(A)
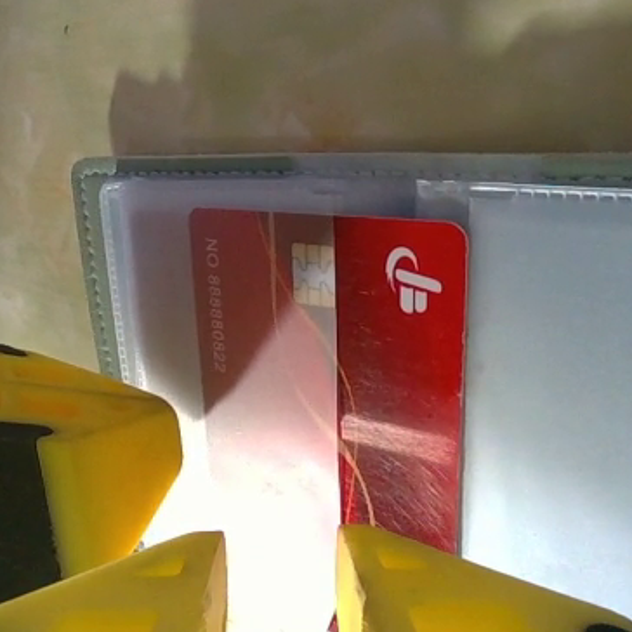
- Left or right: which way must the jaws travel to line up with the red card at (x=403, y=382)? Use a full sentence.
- The red card at (x=403, y=382) lies to the gripper's right.
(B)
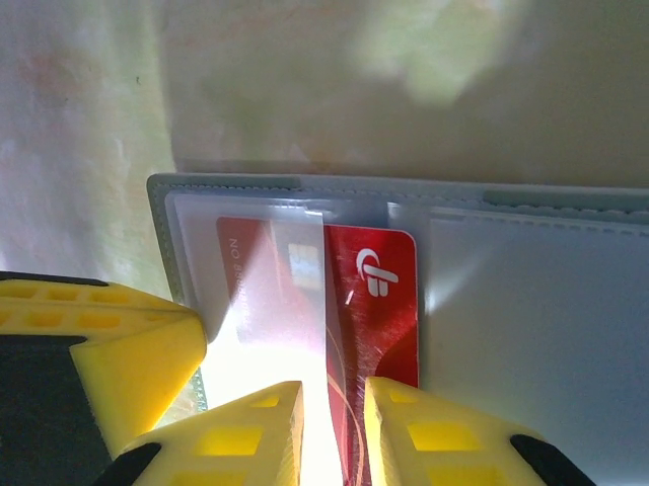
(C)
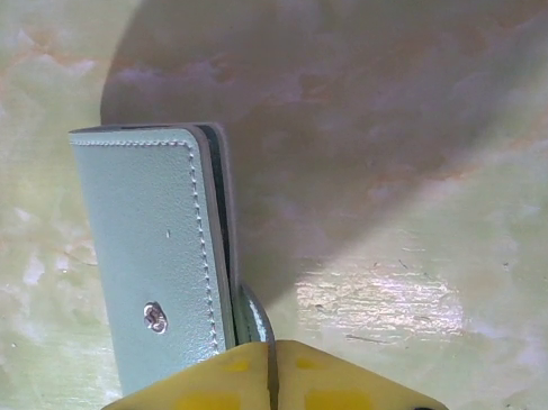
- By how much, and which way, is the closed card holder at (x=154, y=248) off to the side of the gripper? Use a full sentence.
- The left-right offset of the closed card holder at (x=154, y=248) with respect to the end effector is 3.1 cm to the left.
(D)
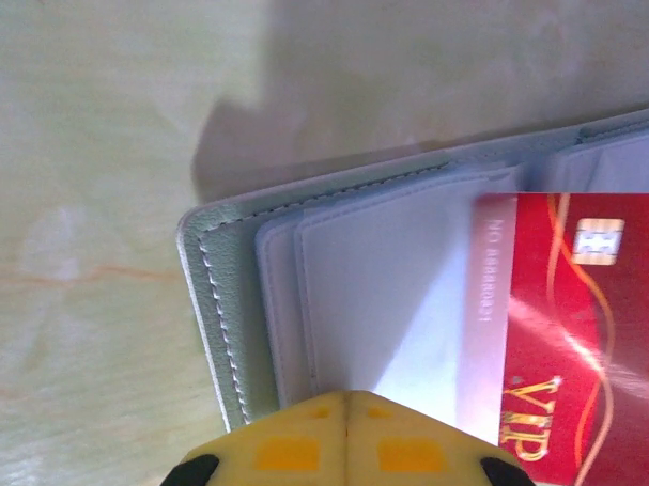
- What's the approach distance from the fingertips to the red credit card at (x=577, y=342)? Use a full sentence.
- The along-axis distance from the fingertips to the red credit card at (x=577, y=342) works out to 1.1 cm.
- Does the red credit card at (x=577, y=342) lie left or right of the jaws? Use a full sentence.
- To bring the tool in line with the red credit card at (x=577, y=342), nudge it right.
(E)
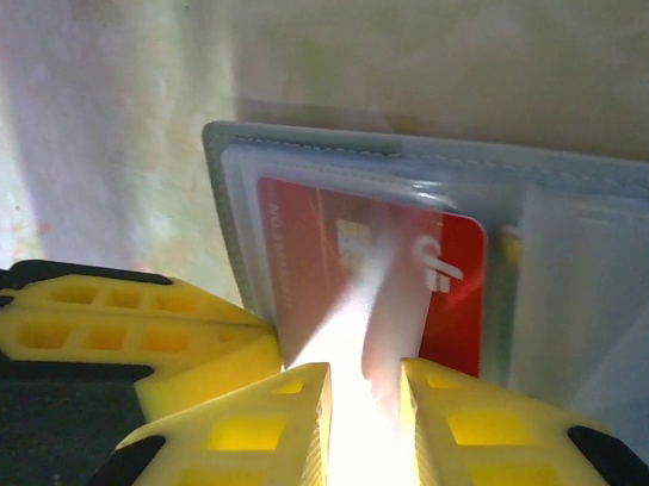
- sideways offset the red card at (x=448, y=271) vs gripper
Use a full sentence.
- To be in line with the red card at (x=448, y=271), the fingertips should slide 1.4 cm to the right.
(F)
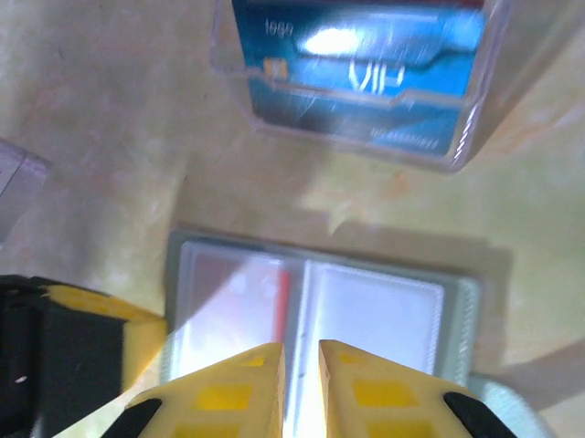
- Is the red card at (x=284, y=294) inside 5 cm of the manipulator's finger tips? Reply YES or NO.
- NO
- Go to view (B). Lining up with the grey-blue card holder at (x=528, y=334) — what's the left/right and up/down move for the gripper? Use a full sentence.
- To aim the arm at the grey-blue card holder at (x=528, y=334), jog it 3.6 cm to the right and 2.6 cm up.
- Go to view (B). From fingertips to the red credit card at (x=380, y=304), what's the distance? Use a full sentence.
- The gap between the jaw tips and the red credit card at (x=380, y=304) is about 2.7 cm.
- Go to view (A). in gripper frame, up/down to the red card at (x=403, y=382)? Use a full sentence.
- In the tool frame, the up-or-down offset from the tool line to the red card at (x=403, y=382) is 1.2 cm up.
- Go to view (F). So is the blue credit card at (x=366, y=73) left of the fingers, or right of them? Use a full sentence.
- For alignment with the blue credit card at (x=366, y=73), the direction of travel is right.
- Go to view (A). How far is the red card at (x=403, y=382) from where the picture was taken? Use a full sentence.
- The red card at (x=403, y=382) has a depth from the camera of 11.2 cm.
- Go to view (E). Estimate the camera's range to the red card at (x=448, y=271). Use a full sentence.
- In camera coordinates, the red card at (x=448, y=271) has a depth of 7.8 cm.
